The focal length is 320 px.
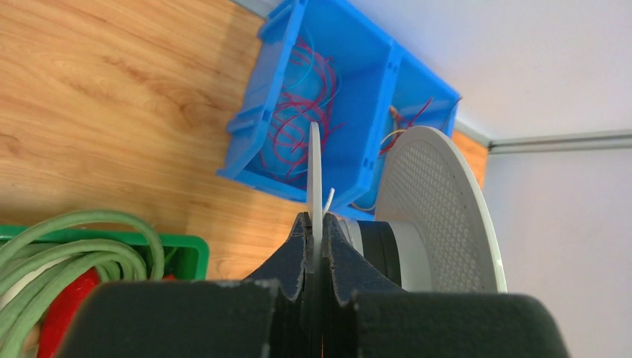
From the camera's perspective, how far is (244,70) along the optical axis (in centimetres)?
42.5

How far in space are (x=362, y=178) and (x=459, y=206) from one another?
261mm

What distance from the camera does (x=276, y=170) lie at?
1.477 ft

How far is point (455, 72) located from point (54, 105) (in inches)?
21.29

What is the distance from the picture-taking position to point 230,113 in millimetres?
416

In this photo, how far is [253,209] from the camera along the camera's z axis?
43.7 cm

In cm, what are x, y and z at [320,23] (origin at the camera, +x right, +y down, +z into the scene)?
(-0.2, -20.0, 40.4)

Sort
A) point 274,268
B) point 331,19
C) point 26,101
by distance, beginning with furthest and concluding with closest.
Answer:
point 331,19
point 26,101
point 274,268

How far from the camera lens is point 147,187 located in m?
0.363

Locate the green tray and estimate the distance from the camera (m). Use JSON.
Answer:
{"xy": [186, 250], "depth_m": 0.349}

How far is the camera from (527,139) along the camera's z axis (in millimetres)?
753

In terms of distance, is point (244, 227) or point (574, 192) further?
point (574, 192)

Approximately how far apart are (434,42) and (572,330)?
24.44 inches

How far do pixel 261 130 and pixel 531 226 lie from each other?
0.693 meters

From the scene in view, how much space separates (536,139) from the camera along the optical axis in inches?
28.93

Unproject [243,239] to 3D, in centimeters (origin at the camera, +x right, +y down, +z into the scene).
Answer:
(-10.5, 7.6, 43.0)

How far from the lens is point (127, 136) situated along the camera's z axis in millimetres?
350

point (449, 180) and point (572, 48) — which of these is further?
point (572, 48)
